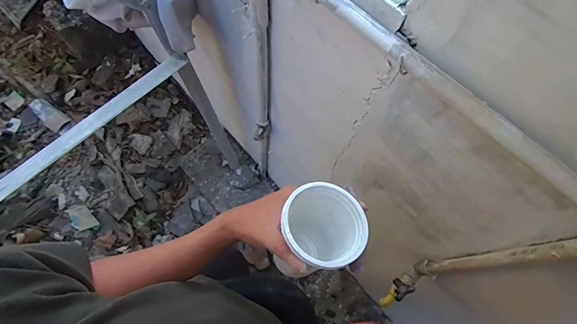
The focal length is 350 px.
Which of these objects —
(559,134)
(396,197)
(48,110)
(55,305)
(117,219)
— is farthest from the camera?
(48,110)

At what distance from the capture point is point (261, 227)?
385 millimetres

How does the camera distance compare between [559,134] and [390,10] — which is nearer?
[559,134]

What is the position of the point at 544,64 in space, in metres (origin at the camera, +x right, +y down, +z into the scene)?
(0.220, -0.084, 0.304)

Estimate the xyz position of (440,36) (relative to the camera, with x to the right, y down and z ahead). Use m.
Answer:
(0.157, -0.130, 0.367)

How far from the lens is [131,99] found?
29.75 inches

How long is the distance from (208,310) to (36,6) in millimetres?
2442

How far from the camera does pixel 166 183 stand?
1.685 meters

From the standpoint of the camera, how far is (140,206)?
1.642 meters

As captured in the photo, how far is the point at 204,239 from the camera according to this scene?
16.56 inches

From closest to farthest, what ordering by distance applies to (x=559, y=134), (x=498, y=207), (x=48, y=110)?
(x=559, y=134), (x=498, y=207), (x=48, y=110)

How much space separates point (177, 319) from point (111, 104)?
0.572 meters

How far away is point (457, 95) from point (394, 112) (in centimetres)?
15.1

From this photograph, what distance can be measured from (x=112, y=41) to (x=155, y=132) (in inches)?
21.25

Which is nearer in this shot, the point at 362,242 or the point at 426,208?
the point at 362,242

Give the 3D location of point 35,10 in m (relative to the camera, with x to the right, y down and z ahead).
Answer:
(-1.476, -0.881, 2.062)

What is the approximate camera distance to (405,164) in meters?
0.588

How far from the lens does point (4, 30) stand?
2126 mm

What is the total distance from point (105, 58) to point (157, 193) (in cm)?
80.0

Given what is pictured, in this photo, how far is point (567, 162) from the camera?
34.7 cm

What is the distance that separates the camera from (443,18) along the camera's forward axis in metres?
0.349

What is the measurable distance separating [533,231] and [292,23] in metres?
0.447

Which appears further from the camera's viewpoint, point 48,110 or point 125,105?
point 48,110
